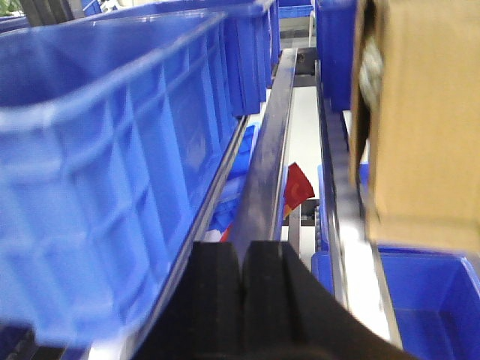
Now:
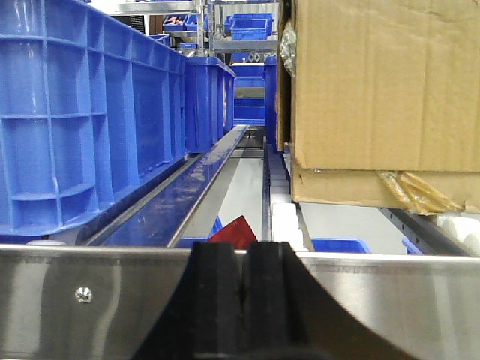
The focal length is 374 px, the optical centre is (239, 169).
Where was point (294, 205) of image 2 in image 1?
[369, 246]
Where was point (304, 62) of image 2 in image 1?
[393, 98]
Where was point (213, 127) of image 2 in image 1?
[260, 82]
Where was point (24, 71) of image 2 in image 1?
[49, 199]
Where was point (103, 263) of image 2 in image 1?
out of view
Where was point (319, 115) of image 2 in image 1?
[408, 159]
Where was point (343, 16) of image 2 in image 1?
[456, 35]
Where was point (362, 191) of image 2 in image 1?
[456, 239]
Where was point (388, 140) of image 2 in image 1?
out of view
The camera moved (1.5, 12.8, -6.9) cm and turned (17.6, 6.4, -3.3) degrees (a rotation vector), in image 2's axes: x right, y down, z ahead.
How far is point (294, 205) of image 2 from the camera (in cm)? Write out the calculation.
In image 1: (369, 246)
Lens distortion: small
Corrected for the turn = (369, 246) rotated by (-17.6, -6.4, 3.3) degrees = (328, 380)
Shift in y = 380 - 205 = 175 px
Pixels from centre = 380 - 169 = 211 px
Depth = (focal length * move down - pixels from centre * move ahead) / shift = (374 * 12.8 - 211 * (-6.9)) / 175 = (4787.2 - (-1455.9)) / 175 = 6243.1 / 175 = 35.7 cm
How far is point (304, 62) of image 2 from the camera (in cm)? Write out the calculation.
In image 1: (393, 98)
Lens distortion: small
Corrected for the turn = (393, 98) rotated by (-17.6, -6.4, 3.3) degrees = (345, 222)
Shift in y = 222 - 62 = 160 px
Pixels from centre = 222 - 169 = 53 px
Depth = (focal length * move down - pixels from centre * move ahead) / shift = (374 * 12.8 - 53 * (-6.9)) / 160 = (4787.2 - (-365.7)) / 160 = 5152.9 / 160 = 32.2 cm
